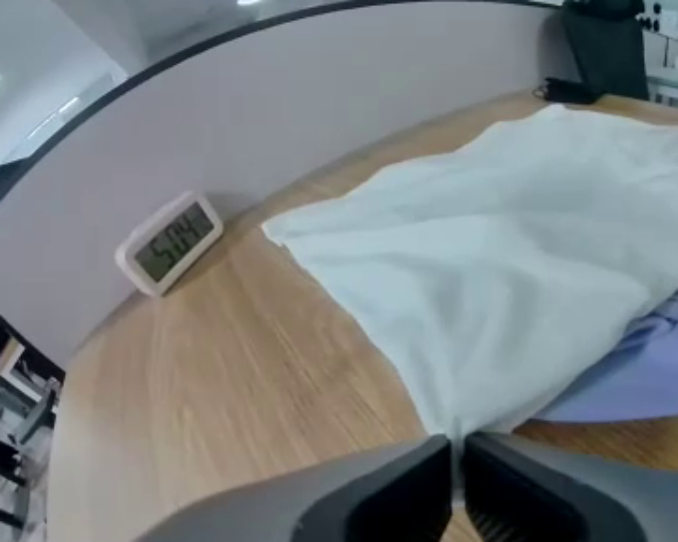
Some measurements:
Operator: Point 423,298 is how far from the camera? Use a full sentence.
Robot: Along the camera's viewing axis, point 423,298 is 5.8 inches out.
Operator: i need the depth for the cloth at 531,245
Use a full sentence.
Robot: Along the camera's viewing axis, the cloth at 531,245 is 5.1 inches out.
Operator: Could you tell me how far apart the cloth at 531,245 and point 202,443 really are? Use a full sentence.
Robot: A straight line from the cloth at 531,245 to point 202,443 would be 9.2 inches long.
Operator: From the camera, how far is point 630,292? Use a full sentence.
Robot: Measured from the camera, point 630,292 is 3.4 inches away.
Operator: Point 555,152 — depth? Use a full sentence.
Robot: The z-distance from the camera to point 555,152 is 8.2 inches.
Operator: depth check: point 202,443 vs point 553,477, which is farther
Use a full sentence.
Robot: Of point 202,443 and point 553,477, the camera is farther from point 202,443.
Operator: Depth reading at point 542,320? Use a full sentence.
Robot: The distance from the camera to point 542,320 comes out to 4.2 inches.
